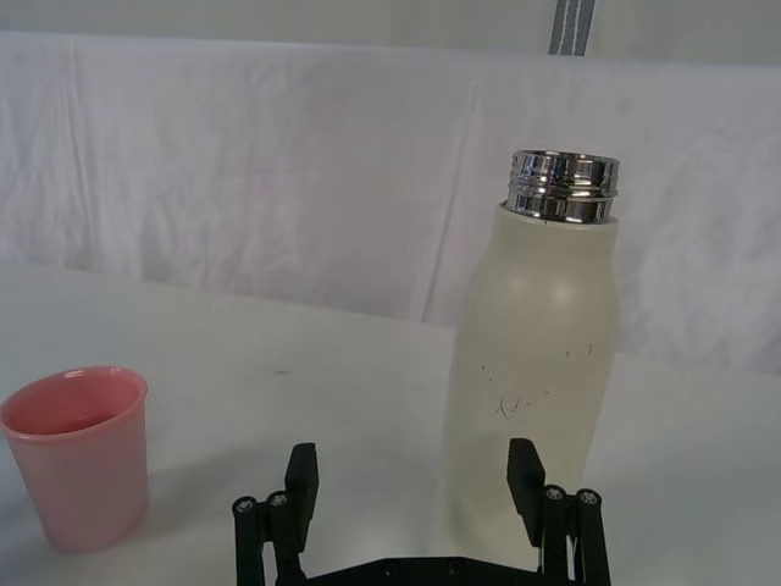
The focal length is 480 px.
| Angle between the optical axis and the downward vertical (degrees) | 70 |
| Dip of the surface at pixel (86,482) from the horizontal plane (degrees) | 86 |
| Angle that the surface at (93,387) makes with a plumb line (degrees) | 12 |
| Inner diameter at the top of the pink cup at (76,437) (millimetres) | 60 |
